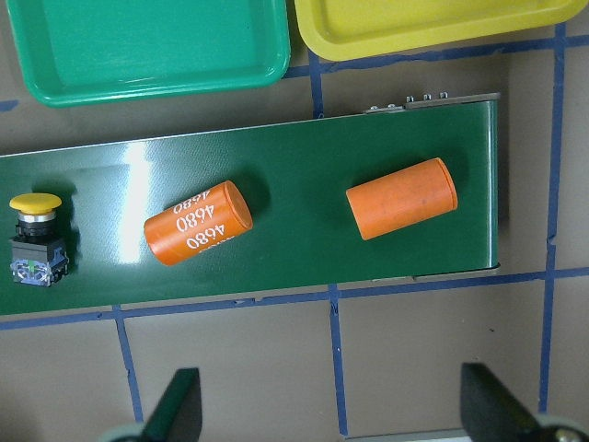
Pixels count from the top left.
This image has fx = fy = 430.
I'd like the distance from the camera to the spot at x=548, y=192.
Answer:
approx. 44.6 centimetres
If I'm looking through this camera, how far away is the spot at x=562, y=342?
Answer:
approx. 49.0 centimetres
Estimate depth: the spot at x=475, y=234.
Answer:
approx. 38.6 centimetres
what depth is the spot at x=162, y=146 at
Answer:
approx. 37.2 centimetres
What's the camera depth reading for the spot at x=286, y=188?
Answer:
approx. 37.9 centimetres
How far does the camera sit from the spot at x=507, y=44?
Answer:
approx. 40.9 centimetres
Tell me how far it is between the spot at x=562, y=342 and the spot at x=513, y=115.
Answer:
approx. 26.8 centimetres
